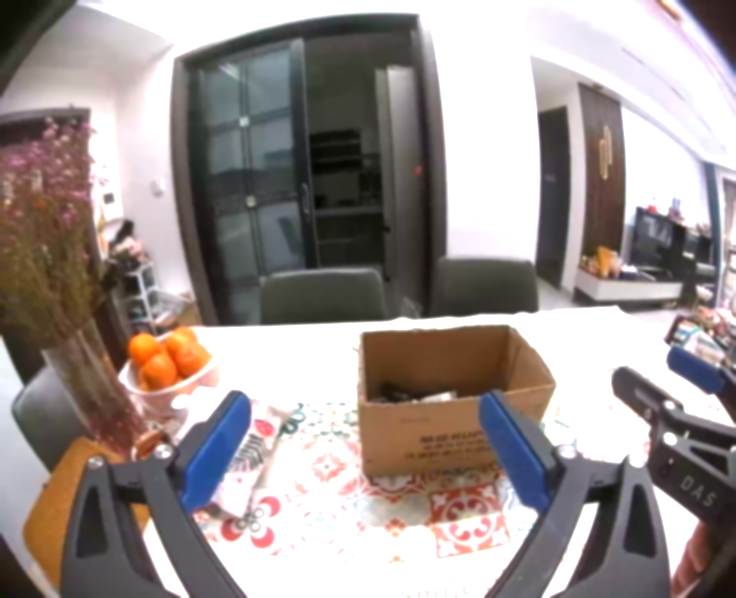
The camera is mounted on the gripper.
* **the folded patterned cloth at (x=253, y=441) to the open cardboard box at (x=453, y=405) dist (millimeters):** 272
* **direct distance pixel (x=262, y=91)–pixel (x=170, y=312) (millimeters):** 1425
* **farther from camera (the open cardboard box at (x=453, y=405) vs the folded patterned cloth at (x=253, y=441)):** folded patterned cloth
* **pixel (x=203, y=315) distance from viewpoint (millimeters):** 1657
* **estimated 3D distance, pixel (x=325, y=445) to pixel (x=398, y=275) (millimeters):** 1492
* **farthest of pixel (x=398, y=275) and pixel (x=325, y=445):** pixel (x=398, y=275)
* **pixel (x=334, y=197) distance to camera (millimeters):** 3137
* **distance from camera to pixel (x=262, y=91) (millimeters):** 1167
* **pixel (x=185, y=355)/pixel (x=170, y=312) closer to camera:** pixel (x=185, y=355)
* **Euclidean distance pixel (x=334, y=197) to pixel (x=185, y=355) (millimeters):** 3061
